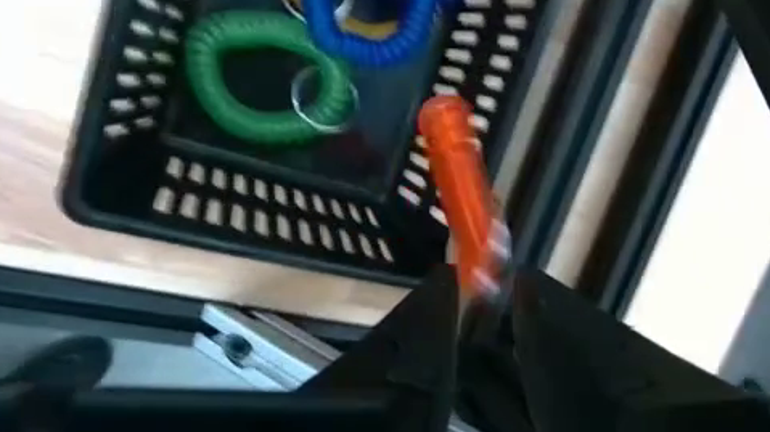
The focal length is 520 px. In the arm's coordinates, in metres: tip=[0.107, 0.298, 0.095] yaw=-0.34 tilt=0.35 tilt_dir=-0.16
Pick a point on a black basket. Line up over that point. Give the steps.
Black basket: at (327, 207)
Where the gripper would land: (371, 168)
Error right in the image ≈ -0.020 m
Error up in the image ≈ -0.008 m
Image right, in the arm's axes = (cos(yaw), sin(yaw)) = (cos(-0.34), sin(-0.34)) = (0.943, -0.333)
Image up, in the arm's axes = (-sin(yaw), cos(yaw)) = (0.333, 0.943)
Move = error right · image right + error up · image up = -0.020 · (0.943, -0.333) + (-0.008) · (0.333, 0.943) = (-0.022, -0.001) m
Goal = tip + move = (0.107, 0.298) + (-0.022, -0.001) = (0.085, 0.297) m
Length of the move = √((-0.022)² + (-0.001)²) = 0.022 m
Lined up before the move (within 0.02 m)? 0.022 ≥ 0.02, so no
